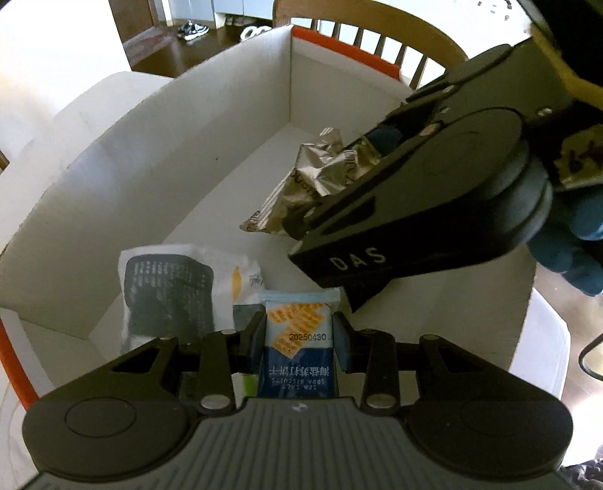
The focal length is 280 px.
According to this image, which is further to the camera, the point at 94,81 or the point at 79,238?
the point at 94,81

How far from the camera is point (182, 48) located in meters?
1.671

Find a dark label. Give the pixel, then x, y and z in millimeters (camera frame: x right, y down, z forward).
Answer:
[170, 287], at (-71, 20, 144)

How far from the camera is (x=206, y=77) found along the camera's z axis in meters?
0.145

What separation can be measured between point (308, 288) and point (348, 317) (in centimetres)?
3.4

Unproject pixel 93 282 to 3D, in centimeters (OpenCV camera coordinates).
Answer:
(-13.7, 2.1, 15.2)

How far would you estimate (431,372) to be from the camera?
0.229ft

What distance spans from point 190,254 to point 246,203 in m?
0.075

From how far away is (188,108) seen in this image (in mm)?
150

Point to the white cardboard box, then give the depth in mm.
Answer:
[226, 124], 190 mm

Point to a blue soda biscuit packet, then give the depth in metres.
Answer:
[298,347], 0.135 metres

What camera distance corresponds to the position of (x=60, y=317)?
0.133m

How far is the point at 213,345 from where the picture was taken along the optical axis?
3.55 inches

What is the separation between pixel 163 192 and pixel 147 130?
50 mm

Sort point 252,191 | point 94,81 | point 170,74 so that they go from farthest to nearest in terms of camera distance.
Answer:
point 170,74 → point 94,81 → point 252,191

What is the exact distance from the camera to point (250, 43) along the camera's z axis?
15.2cm

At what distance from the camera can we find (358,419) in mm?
53

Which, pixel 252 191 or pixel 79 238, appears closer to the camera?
pixel 79 238

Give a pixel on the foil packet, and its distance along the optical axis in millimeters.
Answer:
[302, 189], 143 millimeters

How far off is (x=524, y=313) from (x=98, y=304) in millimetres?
255

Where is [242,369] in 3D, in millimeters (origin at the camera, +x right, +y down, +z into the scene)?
(-21, 44, 98)
